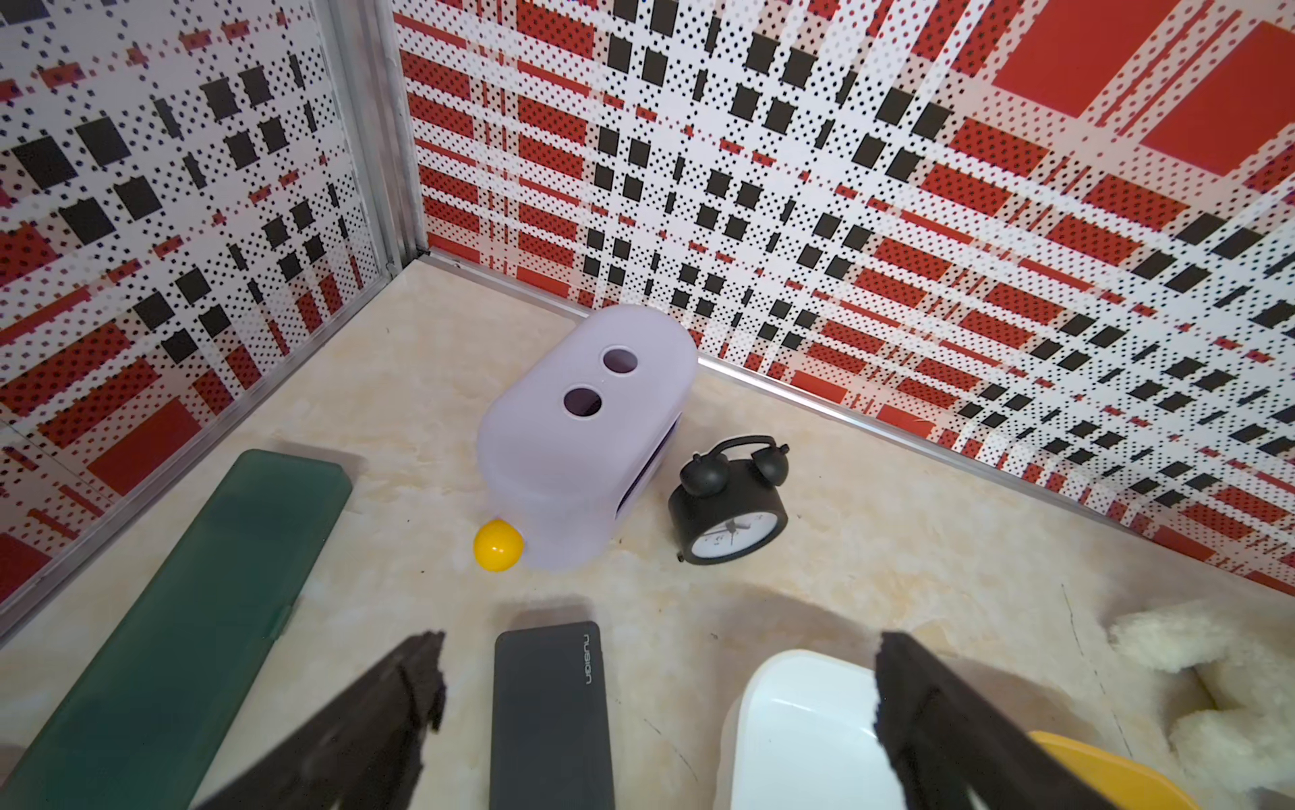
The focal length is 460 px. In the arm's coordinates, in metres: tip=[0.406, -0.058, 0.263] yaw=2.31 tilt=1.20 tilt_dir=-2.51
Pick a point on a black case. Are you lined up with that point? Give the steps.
Black case: at (550, 744)
Spot straight below the gripper: (550, 764)
Error right in the picture ≈ -0.001 m
Error up in the picture ≈ 0.009 m
Picture right, in the arm's axes = (cos(yaw), sin(yaw)) = (cos(2.31), sin(2.31)) = (-0.674, 0.739)
Picture up, in the arm's axes = (-sin(yaw), cos(yaw)) = (-0.739, -0.674)
Move = error right × picture right + error up × picture up = -0.001 × (-0.674, 0.739) + 0.009 × (-0.739, -0.674) = (-0.006, -0.007) m
New position = tip + move = (0.406, -0.058) + (-0.006, -0.007) = (0.400, -0.065) m
Length of the move = √((-0.006)² + (-0.007)²) = 0.009 m
Lined up (within 0.02 m)? 0.009 < 0.02, so yes
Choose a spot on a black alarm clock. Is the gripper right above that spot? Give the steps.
Black alarm clock: at (726, 504)
Spot straight below the gripper: (550, 764)
Error right in the picture ≈ 0.098 m
Error up in the picture ≈ 0.137 m
Picture right, in the arm's axes = (cos(yaw), sin(yaw)) = (cos(2.31), sin(2.31)) = (-0.674, 0.739)
Picture up, in the arm's axes = (-sin(yaw), cos(yaw)) = (-0.739, -0.674)
Move = error right × picture right + error up × picture up = 0.098 × (-0.674, 0.739) + 0.137 × (-0.739, -0.674) = (-0.167, -0.020) m
New position = tip + move = (0.406, -0.058) + (-0.167, -0.020) = (0.239, -0.078) m
Length of the move = √((-0.167)² + (-0.020)²) = 0.168 m
Lined up (within 0.02 m)? 0.168 ≥ 0.02, so no
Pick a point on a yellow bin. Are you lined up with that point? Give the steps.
Yellow bin: at (1135, 777)
Spot straight below the gripper: (550, 764)
Error right in the picture ≈ 0.380 m
Error up in the picture ≈ -0.003 m
Picture right, in the arm's axes = (cos(yaw), sin(yaw)) = (cos(2.31), sin(2.31)) = (-0.674, 0.739)
Picture up, in the arm's axes = (-sin(yaw), cos(yaw)) = (-0.739, -0.674)
Move = error right × picture right + error up × picture up = 0.380 × (-0.674, 0.739) + (-0.003) × (-0.739, -0.674) = (-0.254, 0.283) m
New position = tip + move = (0.406, -0.058) + (-0.254, 0.283) = (0.152, 0.225) m
Length of the move = √((-0.254)² + 0.283²) = 0.380 m
Lined up (within 0.02 m)? 0.380 ≥ 0.02, so no
